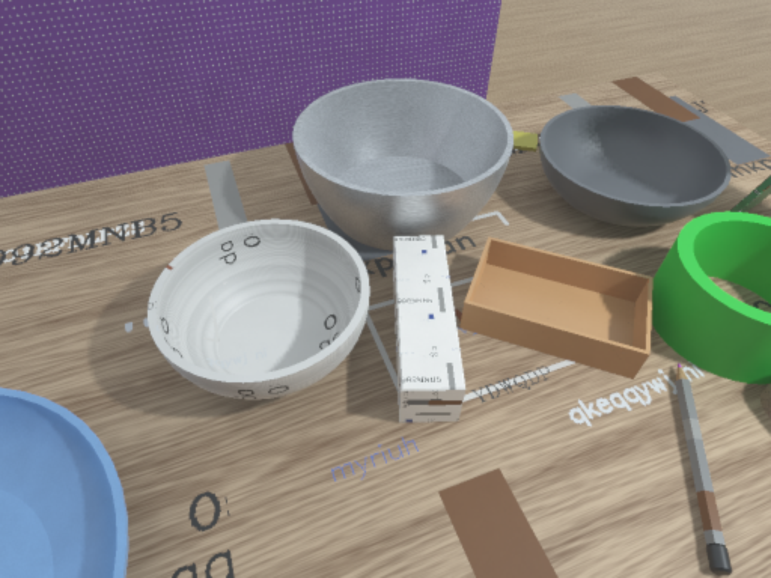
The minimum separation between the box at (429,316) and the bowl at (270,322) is 0.016 meters.
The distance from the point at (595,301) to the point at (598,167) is 0.150 meters.
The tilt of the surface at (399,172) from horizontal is 0 deg.
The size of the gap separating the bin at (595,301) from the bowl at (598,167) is 0.046 meters.
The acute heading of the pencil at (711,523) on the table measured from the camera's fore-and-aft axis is 12 deg.
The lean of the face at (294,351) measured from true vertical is 90 deg.
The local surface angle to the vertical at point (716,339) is 0 deg.
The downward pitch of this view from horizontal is 48 deg.
